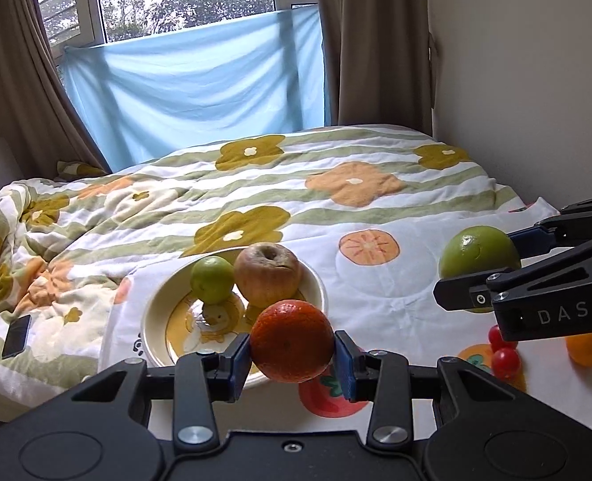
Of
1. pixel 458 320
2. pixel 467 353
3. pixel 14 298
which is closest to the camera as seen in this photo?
pixel 467 353

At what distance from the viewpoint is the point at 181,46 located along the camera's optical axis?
1323 millimetres

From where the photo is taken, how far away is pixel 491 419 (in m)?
0.06

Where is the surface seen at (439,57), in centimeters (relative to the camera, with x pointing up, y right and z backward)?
(86.7, 66.3, -127.0)

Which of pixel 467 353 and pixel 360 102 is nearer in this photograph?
pixel 467 353

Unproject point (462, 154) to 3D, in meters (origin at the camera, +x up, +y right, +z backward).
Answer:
(0.324, 0.606, -1.076)

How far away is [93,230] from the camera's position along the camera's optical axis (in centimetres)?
94.0

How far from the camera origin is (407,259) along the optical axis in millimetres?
419

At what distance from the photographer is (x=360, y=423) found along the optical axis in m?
0.25

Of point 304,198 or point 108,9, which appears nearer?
point 304,198

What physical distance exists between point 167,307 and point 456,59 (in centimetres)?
145.2

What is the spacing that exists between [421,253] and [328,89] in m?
1.31

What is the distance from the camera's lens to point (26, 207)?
0.94 m

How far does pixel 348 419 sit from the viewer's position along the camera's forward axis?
0.25 m

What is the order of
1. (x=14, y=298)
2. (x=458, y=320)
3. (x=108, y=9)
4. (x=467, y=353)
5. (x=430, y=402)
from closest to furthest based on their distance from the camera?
(x=430, y=402) → (x=467, y=353) → (x=458, y=320) → (x=14, y=298) → (x=108, y=9)

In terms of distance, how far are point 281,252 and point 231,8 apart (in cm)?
151.9

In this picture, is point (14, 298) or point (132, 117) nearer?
point (14, 298)

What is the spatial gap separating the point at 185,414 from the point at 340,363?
7.1 cm

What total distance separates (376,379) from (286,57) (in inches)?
65.59

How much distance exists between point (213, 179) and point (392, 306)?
91.2 cm

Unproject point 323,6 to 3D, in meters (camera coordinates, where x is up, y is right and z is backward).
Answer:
(1.069, 0.124, -1.229)

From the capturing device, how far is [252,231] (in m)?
0.81

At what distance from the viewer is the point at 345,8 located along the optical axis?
117.4 centimetres
